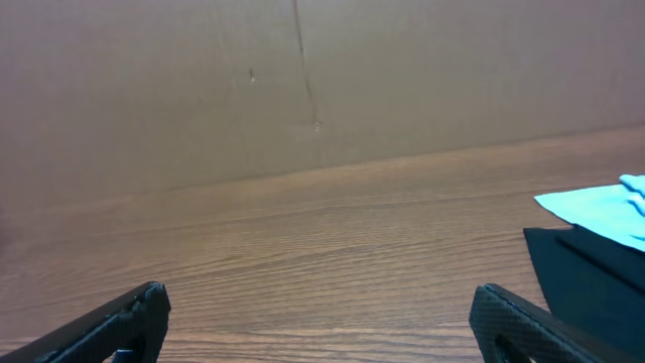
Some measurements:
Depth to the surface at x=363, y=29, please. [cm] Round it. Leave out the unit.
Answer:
55
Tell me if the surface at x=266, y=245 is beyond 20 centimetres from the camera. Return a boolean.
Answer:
True
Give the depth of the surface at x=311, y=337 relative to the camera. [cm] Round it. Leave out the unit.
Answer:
30
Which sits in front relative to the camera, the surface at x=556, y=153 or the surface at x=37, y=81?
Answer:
surface at x=556, y=153
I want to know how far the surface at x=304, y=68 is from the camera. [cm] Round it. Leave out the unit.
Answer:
58
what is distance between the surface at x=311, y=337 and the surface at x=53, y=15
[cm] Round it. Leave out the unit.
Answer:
71
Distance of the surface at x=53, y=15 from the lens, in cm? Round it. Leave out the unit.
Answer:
59
